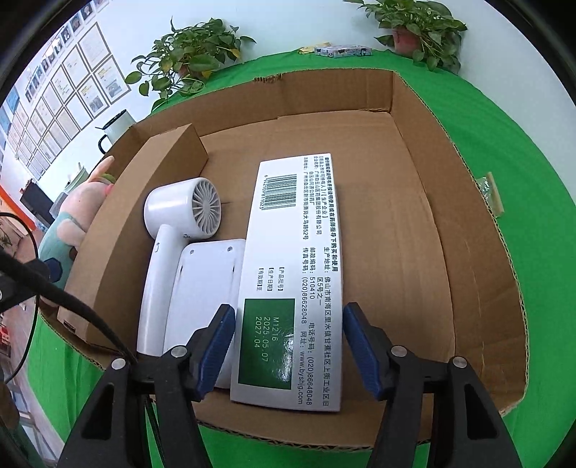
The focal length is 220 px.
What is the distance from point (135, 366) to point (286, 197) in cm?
13.9

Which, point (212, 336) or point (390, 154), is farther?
point (390, 154)

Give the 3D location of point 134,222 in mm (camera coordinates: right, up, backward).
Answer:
(-129, 20, -154)

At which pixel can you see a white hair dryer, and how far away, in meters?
[173, 230], 0.161 meters

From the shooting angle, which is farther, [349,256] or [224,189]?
[224,189]

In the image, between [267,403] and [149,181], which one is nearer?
[267,403]

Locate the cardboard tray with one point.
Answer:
[468, 223]

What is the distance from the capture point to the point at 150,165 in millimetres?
184

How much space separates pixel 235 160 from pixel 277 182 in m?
0.121

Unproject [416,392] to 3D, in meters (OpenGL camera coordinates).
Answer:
(0.041, -0.047, -0.052)

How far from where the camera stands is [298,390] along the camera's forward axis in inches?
3.95

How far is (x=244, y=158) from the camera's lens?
0.254 metres

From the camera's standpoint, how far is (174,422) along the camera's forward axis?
0.134ft

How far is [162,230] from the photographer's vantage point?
0.159 m

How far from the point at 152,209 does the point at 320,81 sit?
0.263m

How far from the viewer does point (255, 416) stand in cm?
10.8

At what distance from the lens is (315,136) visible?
25.1 cm

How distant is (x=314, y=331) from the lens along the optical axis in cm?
11.3

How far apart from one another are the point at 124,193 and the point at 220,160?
5.28 inches
